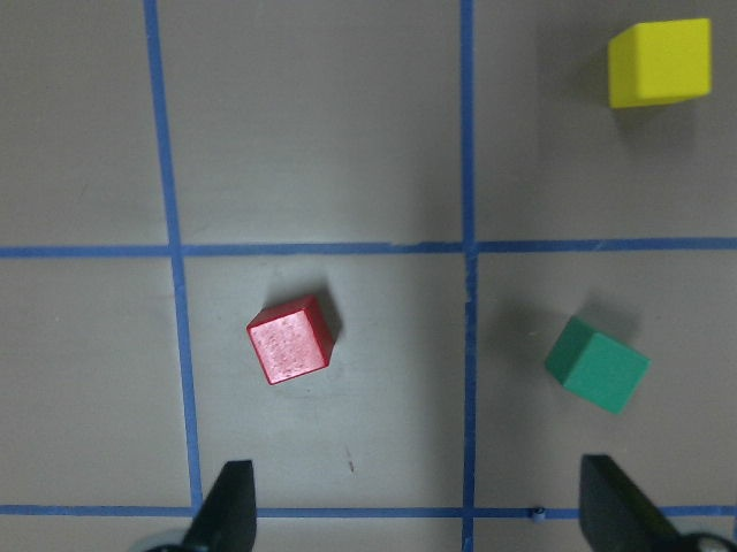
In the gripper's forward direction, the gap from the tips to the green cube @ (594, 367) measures 0.235 meters.
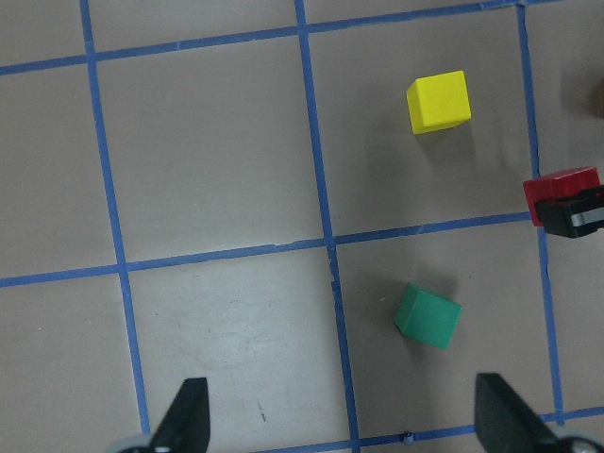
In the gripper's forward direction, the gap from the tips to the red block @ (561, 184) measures 0.216 meters.
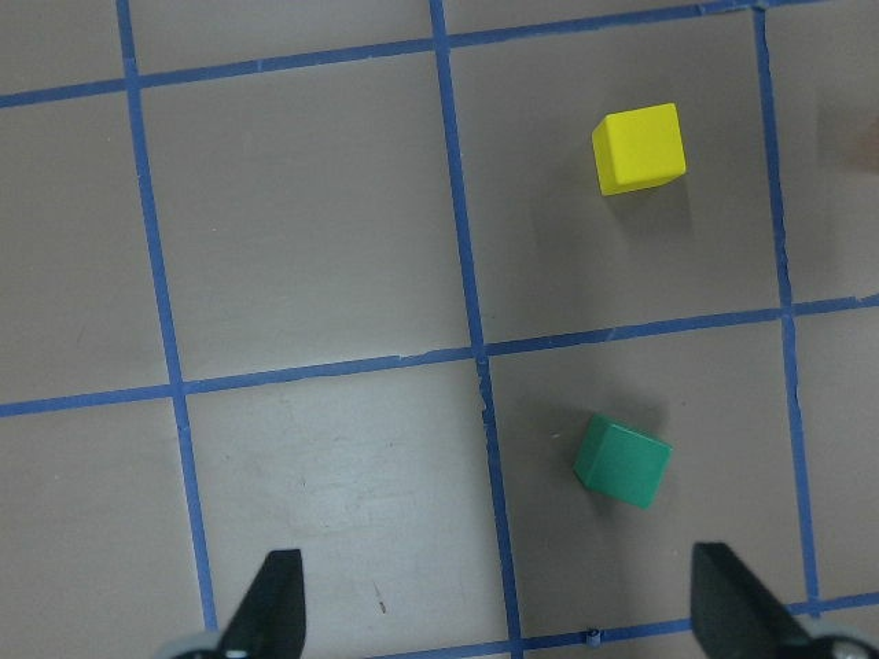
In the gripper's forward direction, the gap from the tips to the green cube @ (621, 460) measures 0.287 meters.
